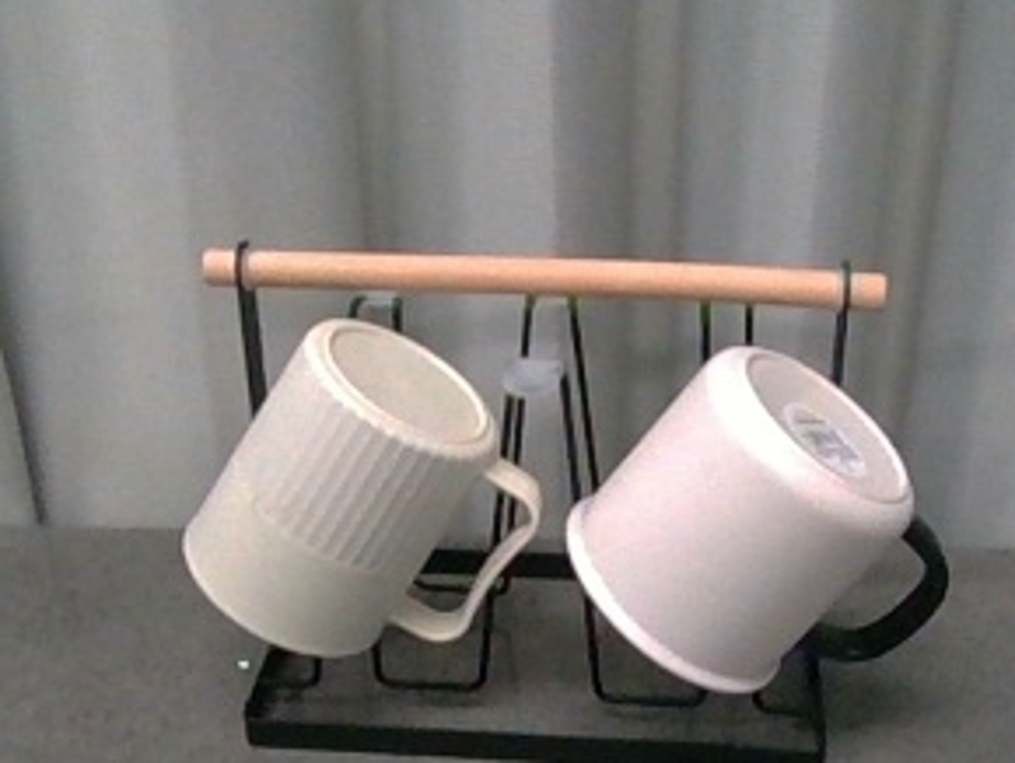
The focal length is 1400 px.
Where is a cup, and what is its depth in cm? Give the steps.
Position in the image: (365, 446)
Opposite edges: (284, 649), (457, 373)
Size in the image = √((457 - 284)² + (649 - 373)²) = 326 px
Actual size ≈ 11.6 cm
Distance = focal length · actual size / size in the image = 1400 · 11.6 / 326 = 49.8 cm
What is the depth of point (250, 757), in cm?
54.4
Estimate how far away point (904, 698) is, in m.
0.581
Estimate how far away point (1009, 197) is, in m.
0.628
